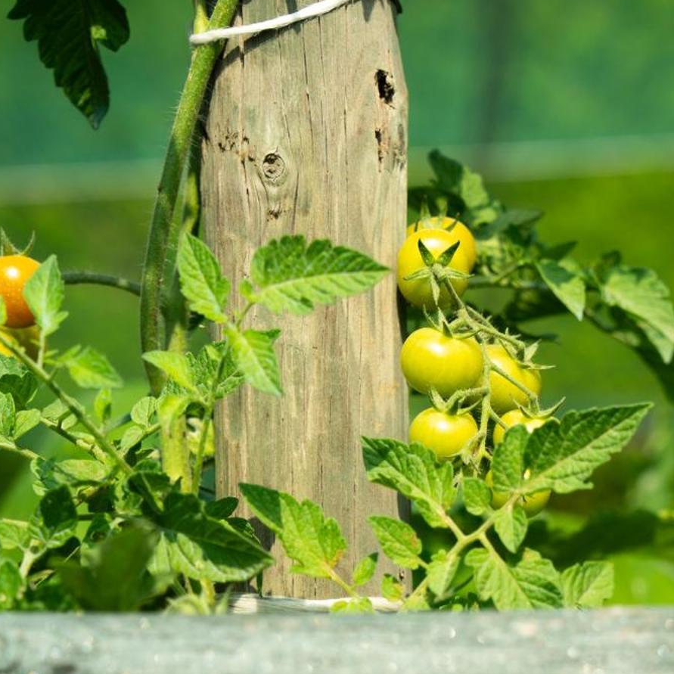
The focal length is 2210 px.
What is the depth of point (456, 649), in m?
0.745
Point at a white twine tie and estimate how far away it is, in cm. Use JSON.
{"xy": [302, 10], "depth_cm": 94.0}
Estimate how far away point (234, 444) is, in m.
0.965
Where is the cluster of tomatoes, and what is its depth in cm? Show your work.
Location: (462, 354)
Endpoints: (420, 218), (504, 499)
Apparent size = √((504 − 420)² + (499 − 218)²) = 293 px
True size ≈ 12.8 cm
Depth = focal length × true size ÷ apparent size = 2210 × 12.8 ÷ 293 = 96.5 cm
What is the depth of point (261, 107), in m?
0.950
